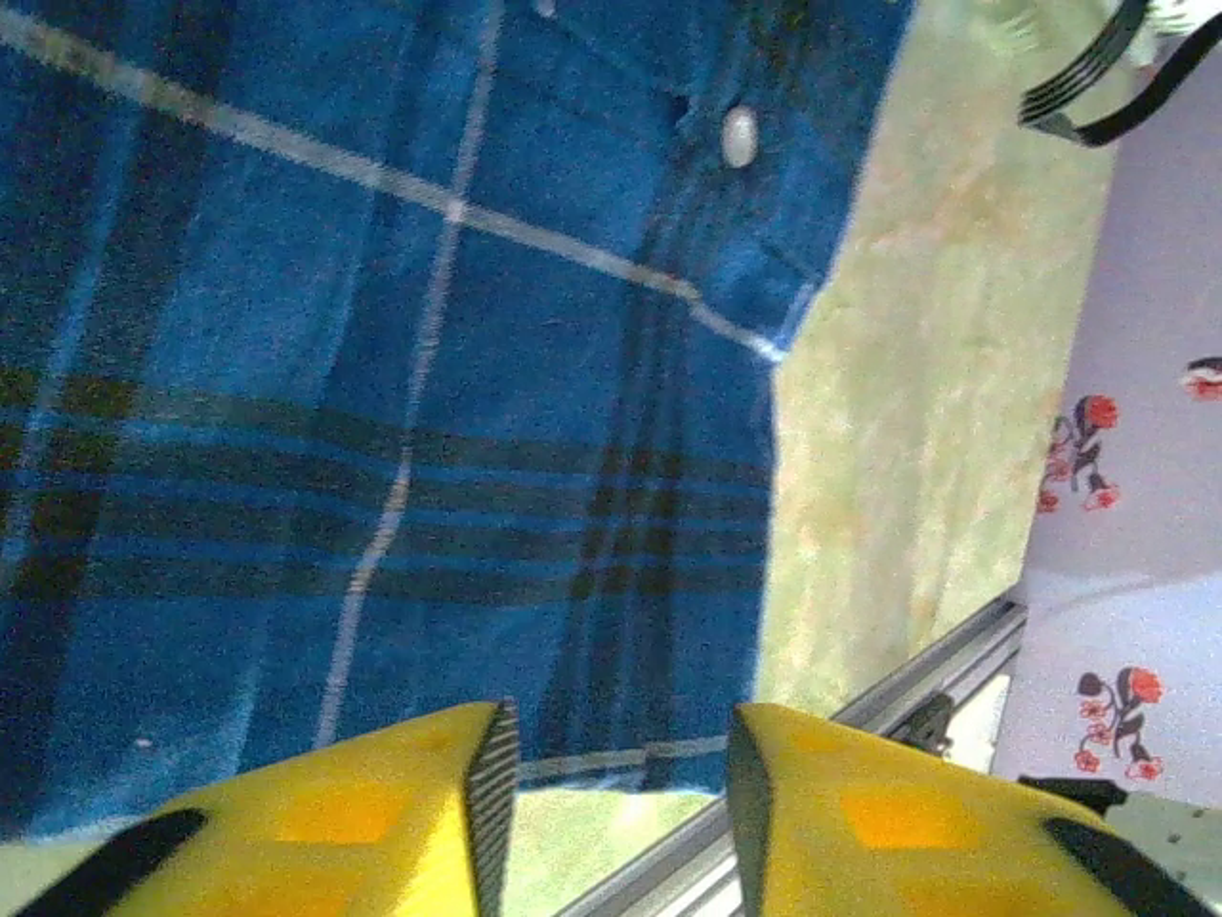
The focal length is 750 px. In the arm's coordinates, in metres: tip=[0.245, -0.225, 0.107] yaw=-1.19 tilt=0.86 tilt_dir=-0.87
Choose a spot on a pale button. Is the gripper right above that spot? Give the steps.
Pale button: at (739, 136)
Going straight down, the gripper lands at: (369, 558)
Gap right in the picture ~ 0.093 m
Gap up in the picture ~ 0.080 m
Picture right, in the arm's axes = (cos(yaw), sin(yaw)) = (cos(-1.19), sin(-1.19)) = (0.372, -0.928)
Picture up, in the arm's axes = (-sin(yaw), cos(yaw)) = (0.928, 0.372)
Move = gap right * picture right + gap up * picture up = 0.093 * (0.372, -0.928) + 0.080 * (0.928, 0.372) = (0.109, -0.057) m
Goal = tip + move = (0.245, -0.225) + (0.109, -0.057) = (0.354, -0.282) m
Length of the move = sqrt(0.109**2 + (-0.057)**2) = 0.123 m
Lined up (within 0.02 m)? 0.123 >= 0.02, so no
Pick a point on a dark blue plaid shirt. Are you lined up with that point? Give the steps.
Dark blue plaid shirt: at (382, 381)
Going straight down, the gripper lands at: (369, 558)
Gap right in the picture ~ 0.008 m
Gap up in the picture ~ 0.031 m
Picture right, in the arm's axes = (cos(yaw), sin(yaw)) = (cos(-1.19), sin(-1.19)) = (0.372, -0.928)
Picture up, in the arm's axes = (-sin(yaw), cos(yaw)) = (0.928, 0.372)
Move = gap right * picture right + gap up * picture up = 0.008 * (0.372, -0.928) + 0.031 * (0.928, 0.372) = (0.032, 0.004) m
Goal = tip + move = (0.245, -0.225) + (0.032, 0.004) = (0.277, -0.221) m
Length of the move = sqrt(0.032**2 + 0.004**2) = 0.032 m
Lined up (within 0.02 m)? 0.032 >= 0.02, so no
